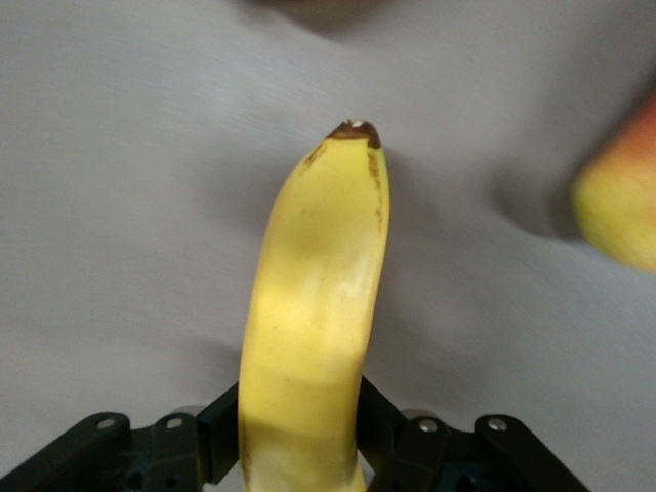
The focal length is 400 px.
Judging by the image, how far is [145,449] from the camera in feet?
0.337

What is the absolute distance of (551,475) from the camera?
81mm

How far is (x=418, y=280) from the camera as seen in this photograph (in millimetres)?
169

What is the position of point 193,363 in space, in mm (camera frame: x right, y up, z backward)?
(-64, -52, -184)

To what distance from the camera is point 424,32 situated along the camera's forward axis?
0.149m

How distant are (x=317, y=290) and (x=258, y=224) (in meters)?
0.074

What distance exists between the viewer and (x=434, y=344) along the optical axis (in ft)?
0.575

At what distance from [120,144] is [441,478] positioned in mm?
167

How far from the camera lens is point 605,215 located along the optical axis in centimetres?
12.8

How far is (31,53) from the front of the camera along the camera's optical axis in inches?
6.22

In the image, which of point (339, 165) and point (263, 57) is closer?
point (339, 165)

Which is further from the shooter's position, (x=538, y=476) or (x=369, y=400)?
(x=369, y=400)

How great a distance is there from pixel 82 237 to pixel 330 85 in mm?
125

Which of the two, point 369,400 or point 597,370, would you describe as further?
point 597,370

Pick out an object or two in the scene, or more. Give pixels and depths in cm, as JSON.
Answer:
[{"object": "mango", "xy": [621, 195], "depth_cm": 12.4}, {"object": "banana", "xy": [317, 298], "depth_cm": 10.2}]

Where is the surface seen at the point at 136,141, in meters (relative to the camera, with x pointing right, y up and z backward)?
(-0.081, 0.045, -0.164)

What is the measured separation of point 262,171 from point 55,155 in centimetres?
8.9

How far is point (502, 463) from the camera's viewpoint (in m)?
0.092
